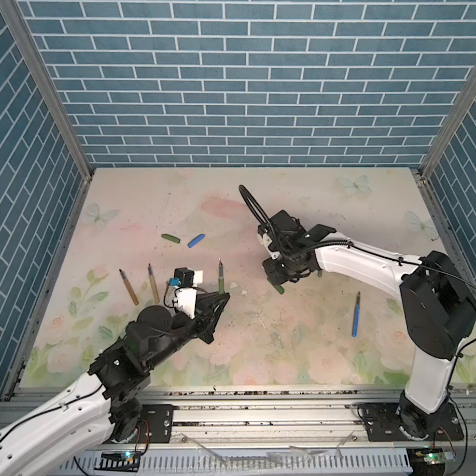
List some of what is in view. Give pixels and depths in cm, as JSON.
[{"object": "blue pen cap", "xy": [198, 239], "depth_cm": 105.4}, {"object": "white perforated cable tray", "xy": [149, 464], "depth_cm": 71.2}]
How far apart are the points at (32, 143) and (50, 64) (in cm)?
22.1
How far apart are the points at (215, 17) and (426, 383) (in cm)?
89.3
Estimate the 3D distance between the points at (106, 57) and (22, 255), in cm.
56.6
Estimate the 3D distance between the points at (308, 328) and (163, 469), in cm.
43.0
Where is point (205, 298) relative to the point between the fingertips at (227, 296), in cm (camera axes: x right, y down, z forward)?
-4.3, -0.5, -3.2
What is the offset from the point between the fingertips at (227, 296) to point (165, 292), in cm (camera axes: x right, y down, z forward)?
-10.8, -3.6, -11.0
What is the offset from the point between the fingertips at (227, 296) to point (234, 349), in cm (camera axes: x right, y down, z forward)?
1.3, 15.6, 10.3
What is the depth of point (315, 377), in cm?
81.7
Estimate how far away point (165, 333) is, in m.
0.569
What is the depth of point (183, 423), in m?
0.761
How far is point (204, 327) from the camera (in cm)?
65.8
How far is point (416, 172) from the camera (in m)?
1.268
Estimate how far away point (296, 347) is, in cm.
86.0
